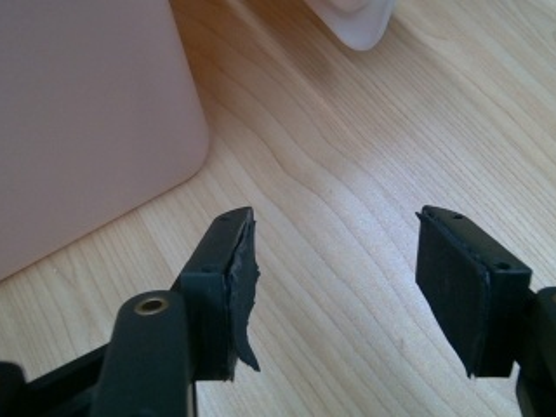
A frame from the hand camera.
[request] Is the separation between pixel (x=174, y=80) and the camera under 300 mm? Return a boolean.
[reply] true
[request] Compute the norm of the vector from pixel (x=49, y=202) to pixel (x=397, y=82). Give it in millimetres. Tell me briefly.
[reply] About 175 mm, straight-line.
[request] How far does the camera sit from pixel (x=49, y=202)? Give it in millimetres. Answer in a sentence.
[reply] I'd say 144 mm.
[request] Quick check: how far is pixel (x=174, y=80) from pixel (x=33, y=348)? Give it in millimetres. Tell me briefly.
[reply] About 124 mm apart.
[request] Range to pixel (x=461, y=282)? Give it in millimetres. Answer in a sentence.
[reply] That's 77 mm.
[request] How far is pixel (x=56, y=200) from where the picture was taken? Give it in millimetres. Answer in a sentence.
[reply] I'd say 145 mm.
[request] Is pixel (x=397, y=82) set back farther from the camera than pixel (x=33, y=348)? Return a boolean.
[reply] true
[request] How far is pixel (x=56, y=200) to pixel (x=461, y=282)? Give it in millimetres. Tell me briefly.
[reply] Just about 139 mm.
